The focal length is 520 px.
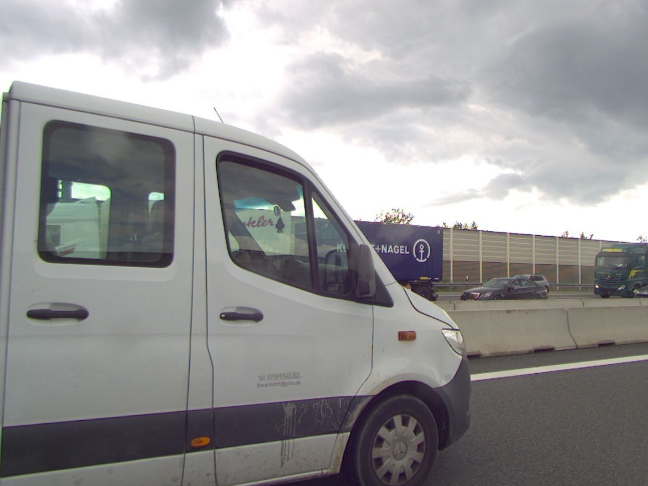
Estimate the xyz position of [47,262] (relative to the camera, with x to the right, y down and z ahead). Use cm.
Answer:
(-126, 9, 235)

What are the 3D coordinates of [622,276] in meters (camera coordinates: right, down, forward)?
(20.90, 2.36, 36.54)

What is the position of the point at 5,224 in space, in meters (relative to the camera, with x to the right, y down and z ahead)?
(-1.41, -0.07, 2.29)

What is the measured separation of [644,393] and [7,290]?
6.94 metres

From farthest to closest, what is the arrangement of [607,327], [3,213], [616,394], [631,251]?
1. [631,251]
2. [607,327]
3. [616,394]
4. [3,213]

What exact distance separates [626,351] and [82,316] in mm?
9976

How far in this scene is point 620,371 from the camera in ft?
25.5

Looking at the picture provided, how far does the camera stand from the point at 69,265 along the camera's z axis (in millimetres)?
2409

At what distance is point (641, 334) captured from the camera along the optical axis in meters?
11.7

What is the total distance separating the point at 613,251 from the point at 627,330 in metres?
29.2

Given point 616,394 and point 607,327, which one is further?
point 607,327

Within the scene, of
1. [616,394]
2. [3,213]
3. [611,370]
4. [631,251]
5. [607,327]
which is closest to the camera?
[3,213]

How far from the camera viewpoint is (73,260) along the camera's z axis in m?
2.36

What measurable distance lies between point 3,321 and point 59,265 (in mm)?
328

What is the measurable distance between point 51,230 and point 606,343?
36.5ft

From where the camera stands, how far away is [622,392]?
633cm

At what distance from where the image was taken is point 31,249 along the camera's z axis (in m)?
2.31

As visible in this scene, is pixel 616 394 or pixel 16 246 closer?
pixel 16 246

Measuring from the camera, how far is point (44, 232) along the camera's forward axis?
7.47 feet

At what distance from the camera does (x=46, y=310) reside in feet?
7.69

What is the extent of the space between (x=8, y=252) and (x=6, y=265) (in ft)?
0.44

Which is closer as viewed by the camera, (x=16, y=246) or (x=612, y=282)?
(x=16, y=246)

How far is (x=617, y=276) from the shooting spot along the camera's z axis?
36574 millimetres
